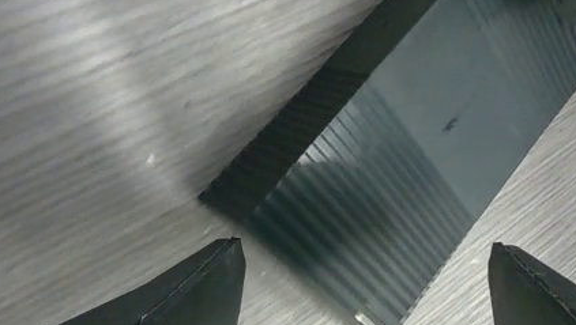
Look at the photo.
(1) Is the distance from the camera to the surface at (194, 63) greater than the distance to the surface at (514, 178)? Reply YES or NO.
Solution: NO
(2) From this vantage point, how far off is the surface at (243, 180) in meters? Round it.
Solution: Approximately 0.15 m.
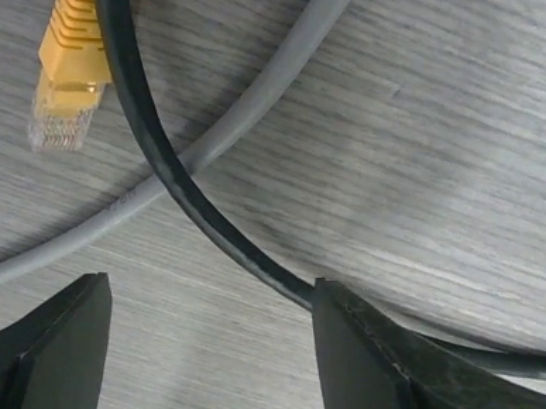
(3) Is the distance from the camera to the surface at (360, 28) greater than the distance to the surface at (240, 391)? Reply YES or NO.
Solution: NO
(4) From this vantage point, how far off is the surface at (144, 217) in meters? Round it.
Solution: Approximately 0.16 m.
